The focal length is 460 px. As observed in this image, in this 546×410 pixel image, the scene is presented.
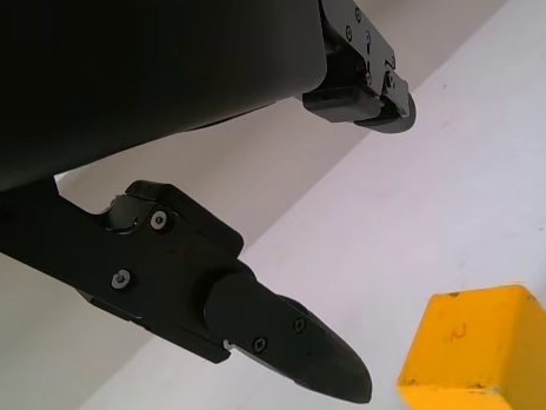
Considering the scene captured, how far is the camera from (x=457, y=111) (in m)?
0.386

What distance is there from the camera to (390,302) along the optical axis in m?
0.295

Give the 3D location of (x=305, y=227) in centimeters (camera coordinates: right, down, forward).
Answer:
(3.0, 2.1, 42.3)

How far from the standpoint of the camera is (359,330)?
297 millimetres

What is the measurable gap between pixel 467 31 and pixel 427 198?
24.7 centimetres

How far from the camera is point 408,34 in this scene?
1.547 ft

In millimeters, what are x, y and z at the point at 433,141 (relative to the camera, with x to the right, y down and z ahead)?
(134, -53, 380)

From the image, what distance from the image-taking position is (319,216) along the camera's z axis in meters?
0.423

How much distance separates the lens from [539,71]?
1.136 feet

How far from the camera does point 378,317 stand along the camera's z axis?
0.962 feet

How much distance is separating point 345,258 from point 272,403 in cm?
11.6

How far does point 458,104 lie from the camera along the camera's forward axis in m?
0.391

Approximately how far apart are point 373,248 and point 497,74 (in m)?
0.187

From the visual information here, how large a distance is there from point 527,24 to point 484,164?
6.90 inches

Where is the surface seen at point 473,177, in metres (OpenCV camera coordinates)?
(0.141, -0.020, 0.319)

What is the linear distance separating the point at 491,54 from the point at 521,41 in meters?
0.026

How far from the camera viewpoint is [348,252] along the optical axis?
35.8 cm
